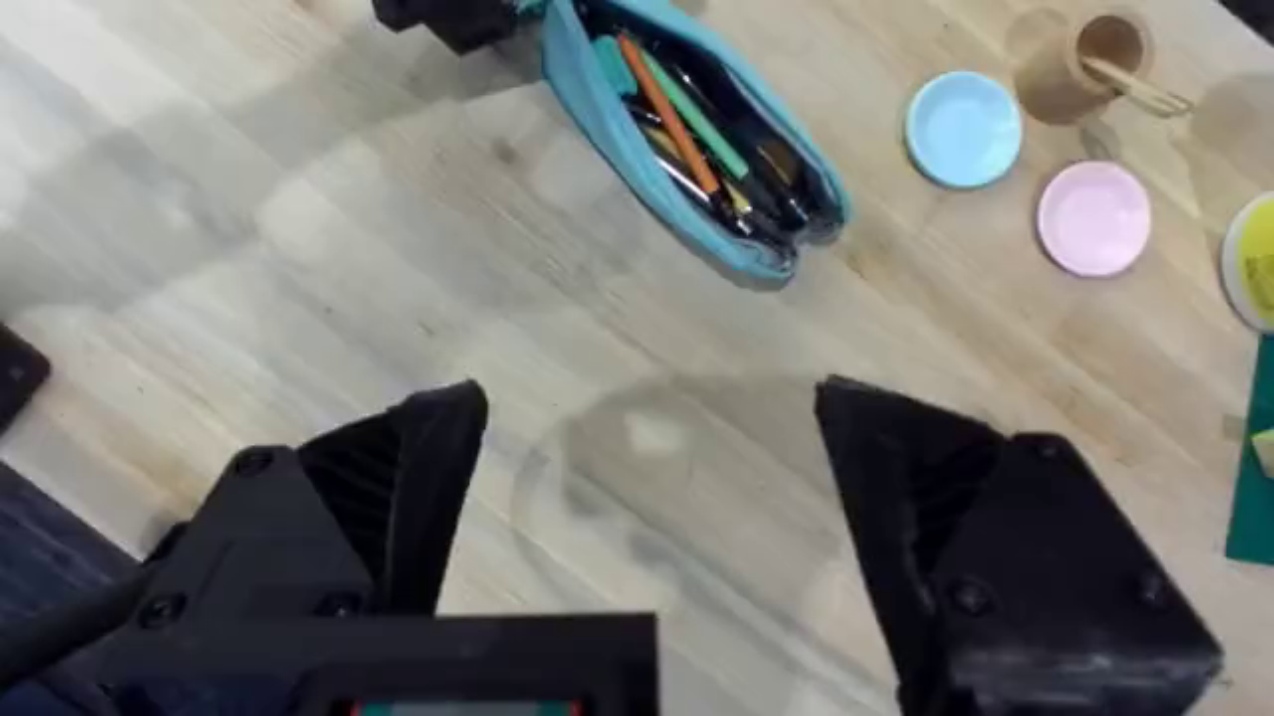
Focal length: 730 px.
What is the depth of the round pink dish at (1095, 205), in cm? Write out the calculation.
Physical size ≈ 7.8 cm
Edge pixels: (1093, 162), (1093, 275)
Size in pixels = 275 − 162 = 113 px
Depth = focal length × physical size / size in pixels = 730 × 7.8 / 113 = 50.4 cm
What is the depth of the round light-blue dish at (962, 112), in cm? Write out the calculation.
Physical size ≈ 7.9 cm
Edge pixels: (906, 130), (1022, 130)
Size in pixels = 1022 − 906 = 116 px
Depth = focal length × physical size / size in pixels = 730 × 7.9 / 116 = 49.7 cm
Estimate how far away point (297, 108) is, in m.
0.490
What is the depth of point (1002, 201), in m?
0.509
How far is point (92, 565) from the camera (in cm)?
126.8
